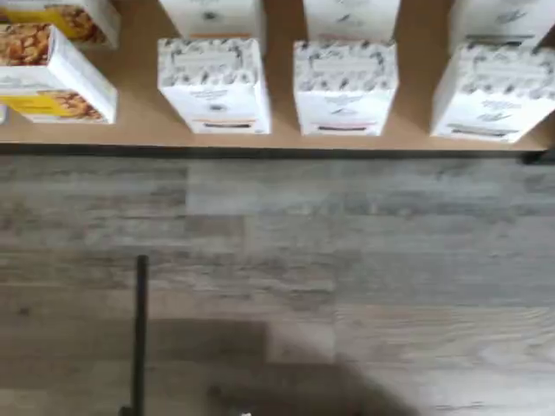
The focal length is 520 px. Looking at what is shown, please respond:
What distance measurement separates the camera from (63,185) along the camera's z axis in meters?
0.90

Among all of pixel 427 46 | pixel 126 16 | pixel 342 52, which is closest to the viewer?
pixel 342 52

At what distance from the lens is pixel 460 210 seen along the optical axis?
0.83 metres

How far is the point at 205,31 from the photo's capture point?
0.75 meters

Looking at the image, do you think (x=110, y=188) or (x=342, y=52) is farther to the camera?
(x=110, y=188)

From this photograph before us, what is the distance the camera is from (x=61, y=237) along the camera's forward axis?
0.89 meters

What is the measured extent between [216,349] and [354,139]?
395mm

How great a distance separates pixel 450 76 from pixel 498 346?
413 millimetres

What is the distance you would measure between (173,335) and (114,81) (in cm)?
41.7

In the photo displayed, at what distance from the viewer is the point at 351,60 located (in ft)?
2.04

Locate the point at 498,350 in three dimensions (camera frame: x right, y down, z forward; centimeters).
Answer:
(32.1, 20.0, 79.4)

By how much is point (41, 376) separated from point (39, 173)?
33.8 centimetres

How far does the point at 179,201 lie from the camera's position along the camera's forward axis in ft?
2.88

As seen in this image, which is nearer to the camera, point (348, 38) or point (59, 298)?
point (348, 38)

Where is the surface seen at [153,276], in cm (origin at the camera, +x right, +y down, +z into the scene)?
(-21.7, 9.7, 86.0)

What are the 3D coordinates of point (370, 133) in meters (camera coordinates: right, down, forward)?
(0.129, -0.126, 0.785)

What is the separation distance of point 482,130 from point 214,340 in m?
0.51

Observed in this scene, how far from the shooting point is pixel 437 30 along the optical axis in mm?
811

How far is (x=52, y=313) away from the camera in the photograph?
0.87 m

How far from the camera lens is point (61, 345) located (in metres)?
0.86

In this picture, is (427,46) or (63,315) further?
(63,315)

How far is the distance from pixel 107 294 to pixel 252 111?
397 millimetres

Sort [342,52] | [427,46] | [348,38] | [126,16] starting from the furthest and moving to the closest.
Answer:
[126,16], [427,46], [348,38], [342,52]
